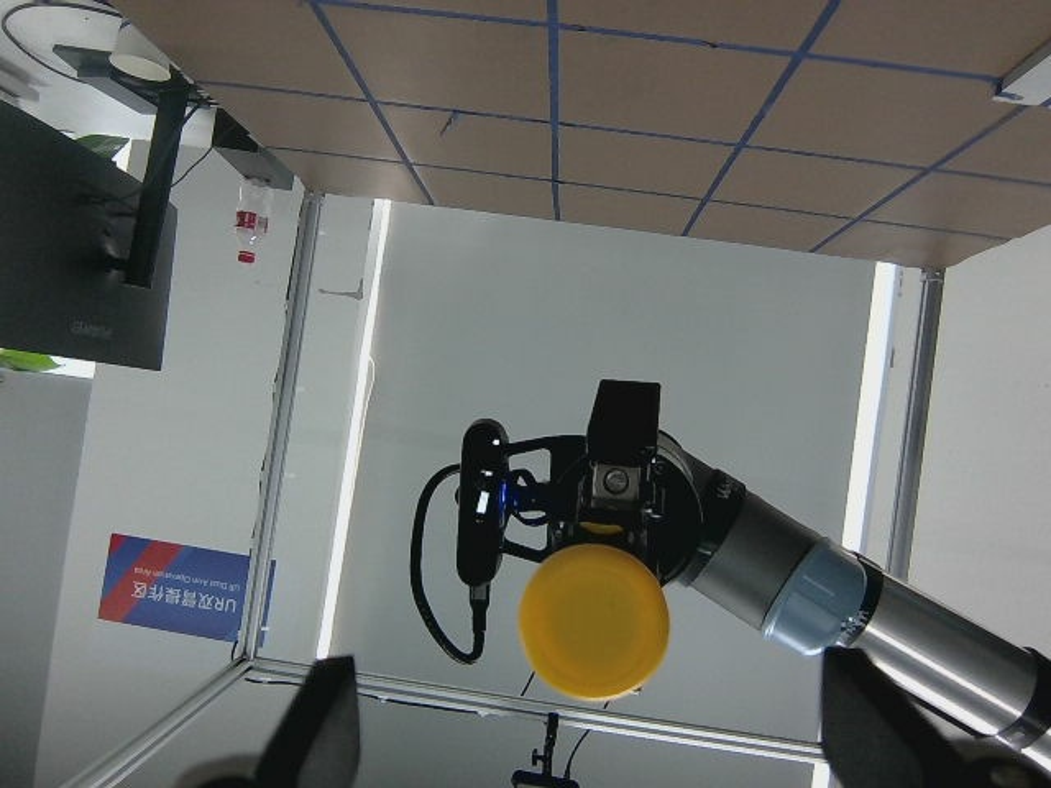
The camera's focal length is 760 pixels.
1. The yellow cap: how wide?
Roughly 40mm
